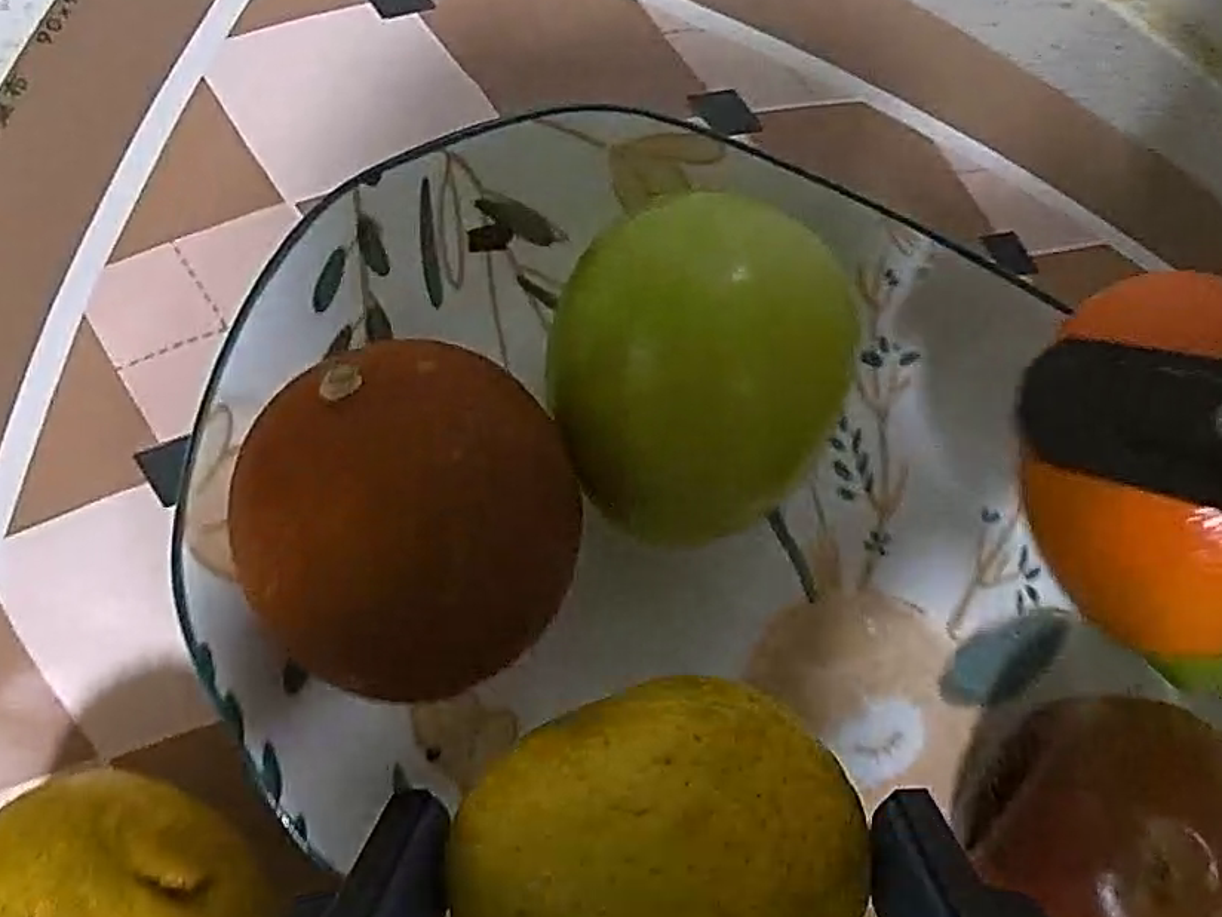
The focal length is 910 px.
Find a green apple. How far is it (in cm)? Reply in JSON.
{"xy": [699, 370], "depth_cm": 13.4}
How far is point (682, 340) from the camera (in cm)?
13.3
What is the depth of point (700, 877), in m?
0.096
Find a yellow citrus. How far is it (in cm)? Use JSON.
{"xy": [88, 904], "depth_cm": 10.7}
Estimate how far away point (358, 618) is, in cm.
12.1
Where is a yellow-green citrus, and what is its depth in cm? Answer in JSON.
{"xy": [659, 882], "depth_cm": 9.6}
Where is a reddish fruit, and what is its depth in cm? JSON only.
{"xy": [1118, 833], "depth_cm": 14.8}
